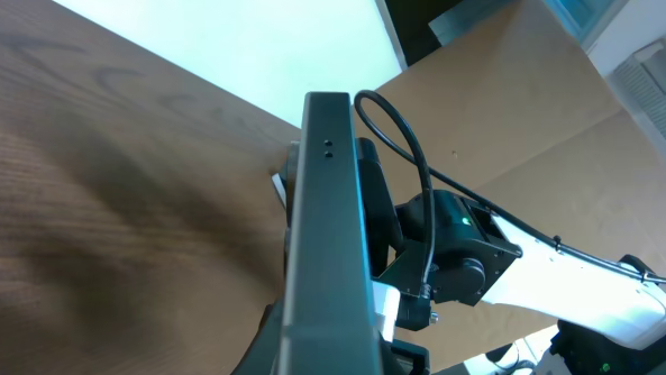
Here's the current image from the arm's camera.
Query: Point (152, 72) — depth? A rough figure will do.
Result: 57 cm
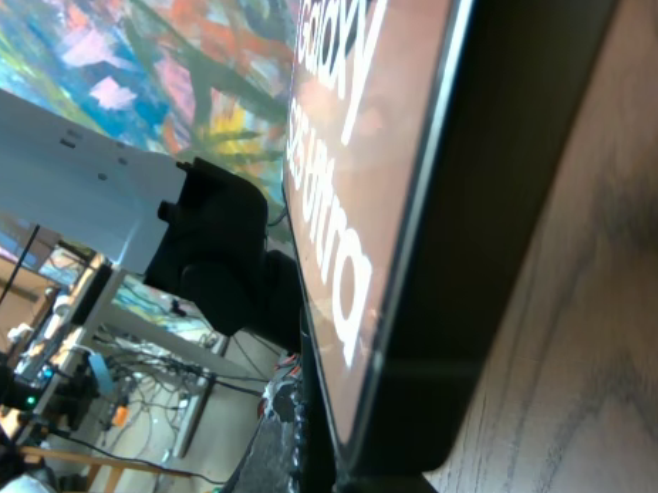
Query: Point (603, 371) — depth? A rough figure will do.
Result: 21 cm
